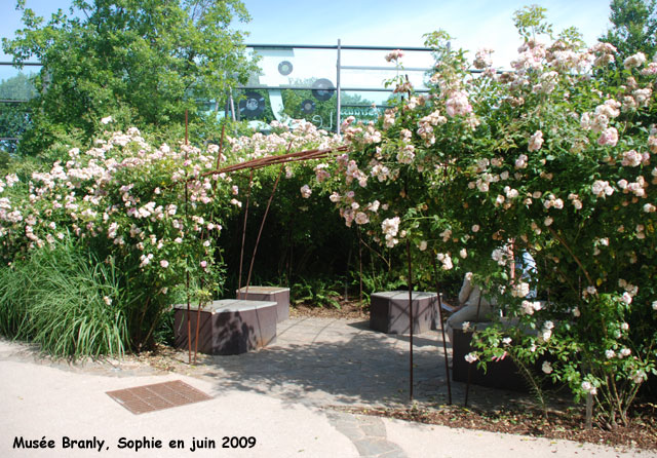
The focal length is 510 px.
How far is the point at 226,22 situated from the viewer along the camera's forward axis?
14.8 metres

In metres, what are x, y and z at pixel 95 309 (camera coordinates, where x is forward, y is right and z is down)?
(5.55, -2.54, 0.88)

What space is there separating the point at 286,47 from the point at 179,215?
1144cm

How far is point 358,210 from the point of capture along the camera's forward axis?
4430mm

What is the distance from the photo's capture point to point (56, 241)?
256 inches

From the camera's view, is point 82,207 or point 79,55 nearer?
point 82,207

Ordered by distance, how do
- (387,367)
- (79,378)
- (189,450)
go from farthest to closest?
(387,367) > (79,378) > (189,450)

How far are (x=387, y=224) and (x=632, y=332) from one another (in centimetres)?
220

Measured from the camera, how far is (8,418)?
3877mm

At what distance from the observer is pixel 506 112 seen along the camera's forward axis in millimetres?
3924

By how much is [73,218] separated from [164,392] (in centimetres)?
308

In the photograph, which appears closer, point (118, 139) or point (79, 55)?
point (118, 139)

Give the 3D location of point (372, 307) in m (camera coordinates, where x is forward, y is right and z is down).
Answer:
(8.18, 0.70, 1.26)

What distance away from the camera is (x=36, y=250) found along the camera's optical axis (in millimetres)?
6551

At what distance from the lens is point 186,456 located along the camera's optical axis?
11.1 ft

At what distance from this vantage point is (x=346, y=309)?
976 centimetres

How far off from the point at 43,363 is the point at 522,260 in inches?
193

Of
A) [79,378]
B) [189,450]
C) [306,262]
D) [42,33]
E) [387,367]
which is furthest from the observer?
[42,33]

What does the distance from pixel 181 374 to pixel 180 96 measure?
9.84 m

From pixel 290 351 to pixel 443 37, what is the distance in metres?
4.19

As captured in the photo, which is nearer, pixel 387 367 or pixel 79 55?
pixel 387 367

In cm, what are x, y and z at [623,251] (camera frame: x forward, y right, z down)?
(359, 209, 16)

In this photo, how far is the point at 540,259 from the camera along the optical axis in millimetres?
4062
